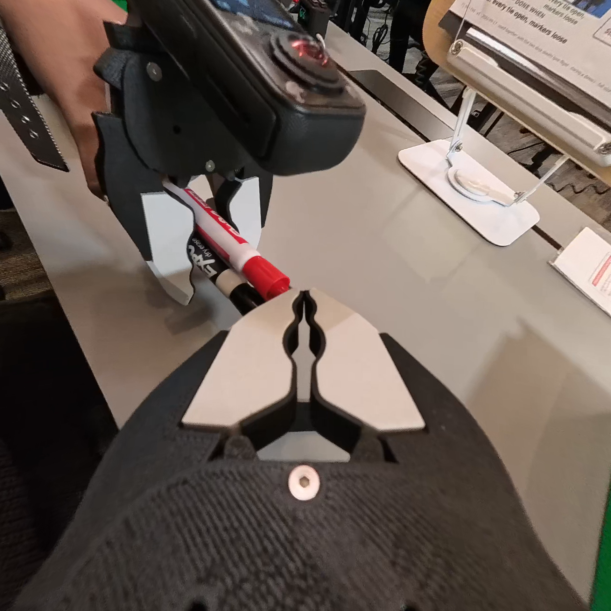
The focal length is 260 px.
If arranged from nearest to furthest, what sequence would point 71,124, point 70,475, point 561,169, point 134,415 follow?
point 134,415, point 71,124, point 70,475, point 561,169

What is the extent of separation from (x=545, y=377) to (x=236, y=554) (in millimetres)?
360

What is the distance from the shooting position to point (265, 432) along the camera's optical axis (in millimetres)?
70

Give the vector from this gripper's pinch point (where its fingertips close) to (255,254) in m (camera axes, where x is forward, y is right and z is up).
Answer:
(0.006, -0.029, 0.023)

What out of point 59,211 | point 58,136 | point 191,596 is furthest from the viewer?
point 58,136

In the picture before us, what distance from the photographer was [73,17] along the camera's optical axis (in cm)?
11.8

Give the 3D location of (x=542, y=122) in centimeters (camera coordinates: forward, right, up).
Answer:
(26.9, 24.9, 19.2)

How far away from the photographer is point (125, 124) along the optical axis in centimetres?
11.0

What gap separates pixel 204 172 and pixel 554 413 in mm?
373

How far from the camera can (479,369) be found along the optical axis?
0.857ft

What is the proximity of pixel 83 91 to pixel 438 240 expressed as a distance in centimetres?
36.5

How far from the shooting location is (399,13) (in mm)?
1542

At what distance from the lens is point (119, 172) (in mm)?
120

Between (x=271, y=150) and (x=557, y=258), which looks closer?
(x=271, y=150)

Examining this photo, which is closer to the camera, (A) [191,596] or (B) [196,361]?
(A) [191,596]

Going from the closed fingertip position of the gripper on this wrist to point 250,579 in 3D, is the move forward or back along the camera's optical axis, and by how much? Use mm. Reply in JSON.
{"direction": "back", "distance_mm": 107}

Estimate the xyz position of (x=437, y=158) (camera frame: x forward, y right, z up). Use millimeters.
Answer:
(446, 229, 255)

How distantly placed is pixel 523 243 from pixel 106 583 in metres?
0.523

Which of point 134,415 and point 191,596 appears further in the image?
point 134,415

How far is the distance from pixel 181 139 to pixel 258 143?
74mm

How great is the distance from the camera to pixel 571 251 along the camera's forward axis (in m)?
0.406

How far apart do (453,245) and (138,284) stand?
374 mm

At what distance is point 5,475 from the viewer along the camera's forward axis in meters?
0.159

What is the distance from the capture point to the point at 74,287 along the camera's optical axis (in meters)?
0.209

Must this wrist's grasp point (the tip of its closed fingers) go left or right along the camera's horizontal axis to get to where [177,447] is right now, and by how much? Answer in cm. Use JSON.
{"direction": "left", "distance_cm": 2.9}

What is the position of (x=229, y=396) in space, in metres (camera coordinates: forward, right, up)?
(0.072, -0.021, -0.025)

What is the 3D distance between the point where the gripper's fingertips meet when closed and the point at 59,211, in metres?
0.258
